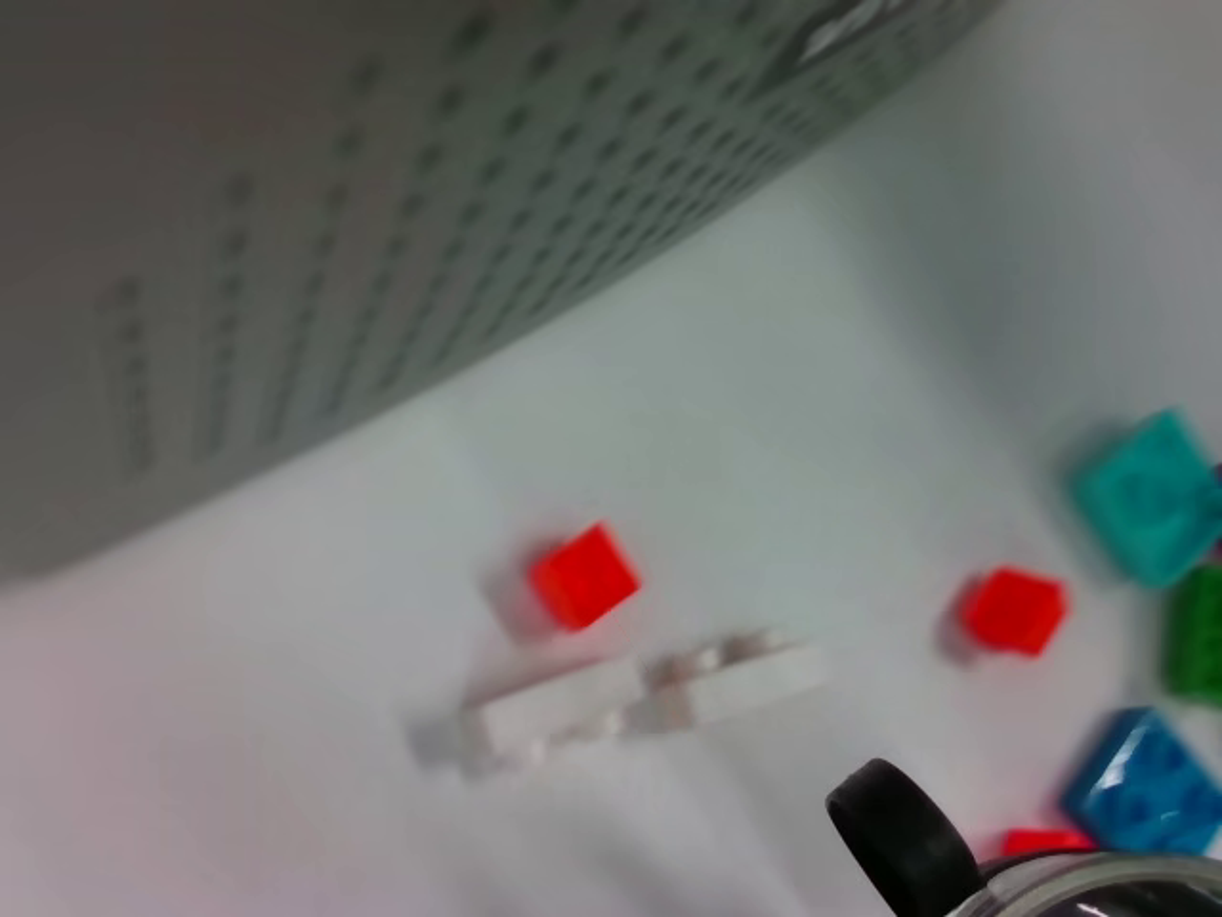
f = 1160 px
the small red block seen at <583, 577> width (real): 0.02 meters
